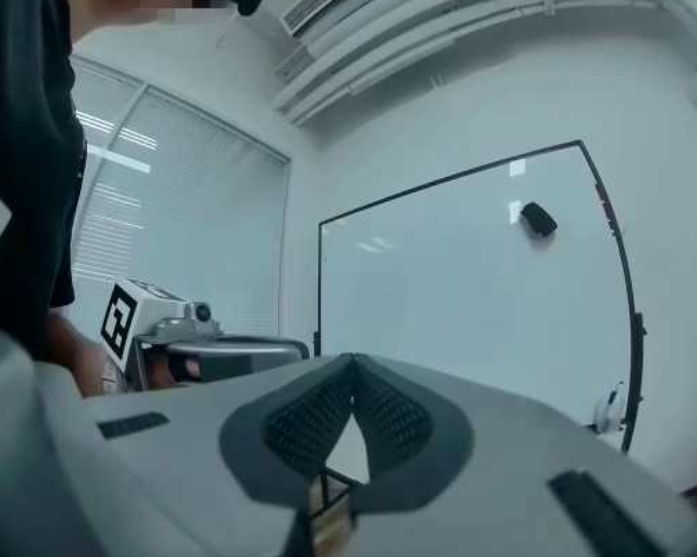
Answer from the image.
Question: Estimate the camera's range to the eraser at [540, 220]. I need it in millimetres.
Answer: Maybe 475 mm.

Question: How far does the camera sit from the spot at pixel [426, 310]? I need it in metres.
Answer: I'd estimate 0.725 m.

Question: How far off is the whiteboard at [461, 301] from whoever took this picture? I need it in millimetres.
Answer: About 653 mm from the camera.

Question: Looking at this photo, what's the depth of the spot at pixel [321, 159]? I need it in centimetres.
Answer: Maybe 165.6 cm.

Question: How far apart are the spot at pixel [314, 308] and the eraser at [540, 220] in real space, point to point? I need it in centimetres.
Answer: approx 137.2 cm

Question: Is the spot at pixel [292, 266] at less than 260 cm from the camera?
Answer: yes

